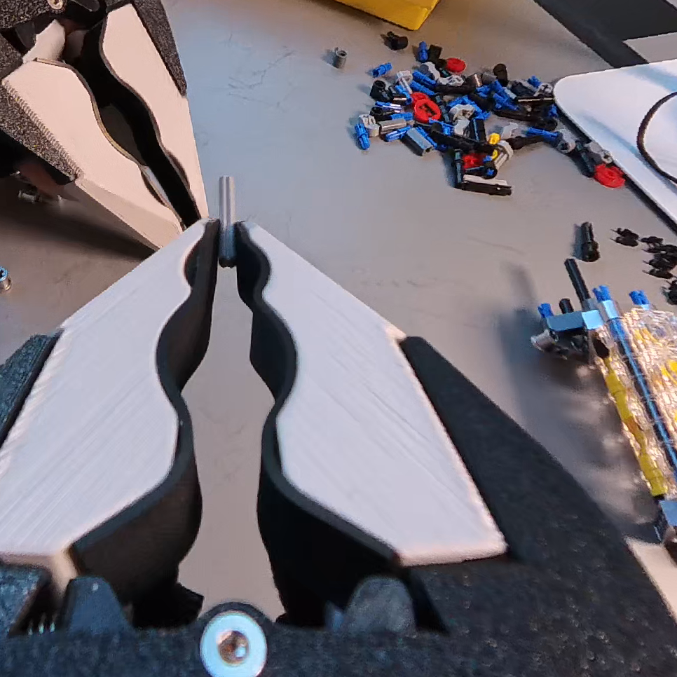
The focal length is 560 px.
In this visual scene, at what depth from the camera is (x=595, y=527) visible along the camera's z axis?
0.250ft

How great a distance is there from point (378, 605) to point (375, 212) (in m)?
0.245

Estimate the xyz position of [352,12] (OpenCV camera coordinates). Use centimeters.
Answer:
(0.7, -23.1, 38.4)

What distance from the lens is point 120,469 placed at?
0.071 meters

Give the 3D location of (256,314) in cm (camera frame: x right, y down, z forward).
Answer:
(-1.6, -0.5, 10.3)

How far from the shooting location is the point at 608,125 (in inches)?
14.37

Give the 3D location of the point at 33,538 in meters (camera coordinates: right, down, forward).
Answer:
(-0.036, 0.023, 0.062)

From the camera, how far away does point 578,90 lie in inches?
14.93

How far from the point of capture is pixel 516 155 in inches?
13.31

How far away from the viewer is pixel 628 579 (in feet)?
0.234

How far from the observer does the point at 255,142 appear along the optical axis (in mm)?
294

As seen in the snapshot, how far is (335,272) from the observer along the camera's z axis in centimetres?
26.3

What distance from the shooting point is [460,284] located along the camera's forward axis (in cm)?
27.8
